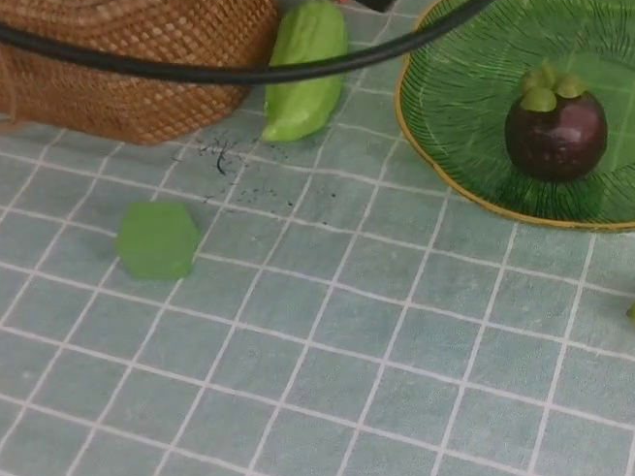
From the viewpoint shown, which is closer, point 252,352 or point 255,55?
point 252,352

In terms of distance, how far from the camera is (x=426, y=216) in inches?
21.94

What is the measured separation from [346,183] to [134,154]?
0.520 ft

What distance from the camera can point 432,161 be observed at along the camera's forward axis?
1.768 feet

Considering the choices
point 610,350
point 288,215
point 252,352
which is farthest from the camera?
point 288,215

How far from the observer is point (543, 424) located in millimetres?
461

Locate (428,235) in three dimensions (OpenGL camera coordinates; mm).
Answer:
(70, 2, -548)

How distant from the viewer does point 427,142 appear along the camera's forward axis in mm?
566

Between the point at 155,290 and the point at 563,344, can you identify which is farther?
the point at 155,290

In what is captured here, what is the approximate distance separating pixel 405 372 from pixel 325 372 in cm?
4.7

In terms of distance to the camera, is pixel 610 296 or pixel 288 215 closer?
pixel 610 296

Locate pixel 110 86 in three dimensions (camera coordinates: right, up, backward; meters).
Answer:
(-0.131, 0.097, -0.587)

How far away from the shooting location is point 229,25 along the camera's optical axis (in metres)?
0.600

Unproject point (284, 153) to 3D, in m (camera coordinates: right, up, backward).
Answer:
(-0.022, 0.058, -0.613)

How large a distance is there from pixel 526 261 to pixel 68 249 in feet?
0.980

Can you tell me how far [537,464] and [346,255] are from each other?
0.178 metres

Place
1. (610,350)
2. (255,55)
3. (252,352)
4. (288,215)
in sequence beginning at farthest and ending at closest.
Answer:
(255,55), (288,215), (252,352), (610,350)

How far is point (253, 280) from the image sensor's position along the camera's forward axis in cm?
55.7

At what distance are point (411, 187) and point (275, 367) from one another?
0.485 ft

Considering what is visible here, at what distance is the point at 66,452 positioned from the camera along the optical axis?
1.695 ft

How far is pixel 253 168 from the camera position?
2.006ft

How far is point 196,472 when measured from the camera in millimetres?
492

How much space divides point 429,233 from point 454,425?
12.9 cm
